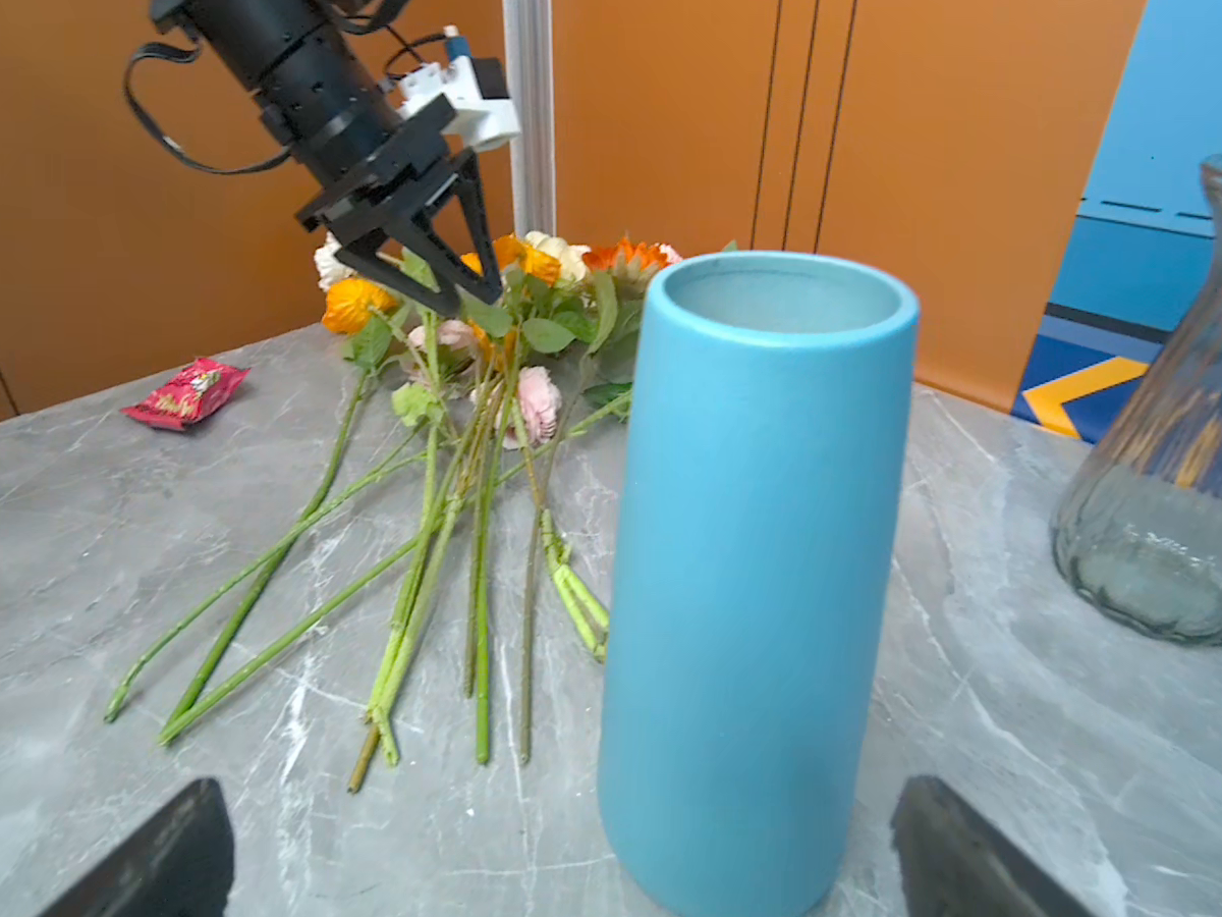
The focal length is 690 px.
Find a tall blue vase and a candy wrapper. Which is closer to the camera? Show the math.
Tall blue vase: pixel (779, 339), depth ≈ 15.9 cm
Candy wrapper: pixel (202, 385), depth ≈ 57.3 cm
Compare the depths: 15.9 < 57.3
Closer to the camera: tall blue vase
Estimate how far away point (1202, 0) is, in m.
0.43
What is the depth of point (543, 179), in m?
0.93
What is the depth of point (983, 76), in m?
0.53
